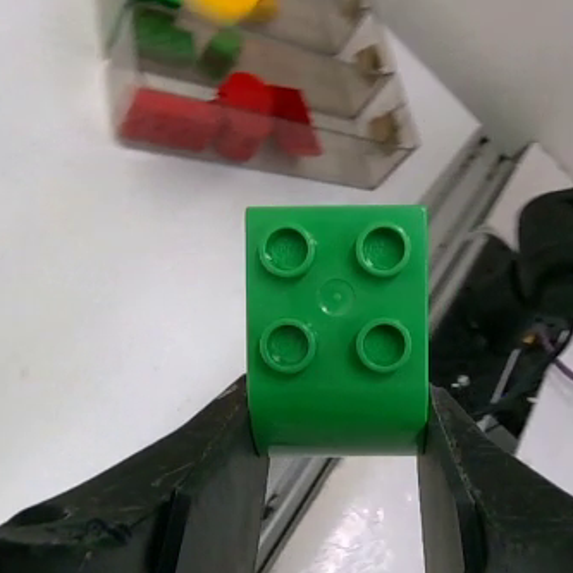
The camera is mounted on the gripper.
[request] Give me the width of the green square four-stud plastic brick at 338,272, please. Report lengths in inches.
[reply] Best guess: 1.2 inches.
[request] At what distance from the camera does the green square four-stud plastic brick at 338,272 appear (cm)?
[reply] Roughly 11.8 centimeters from the viewpoint.
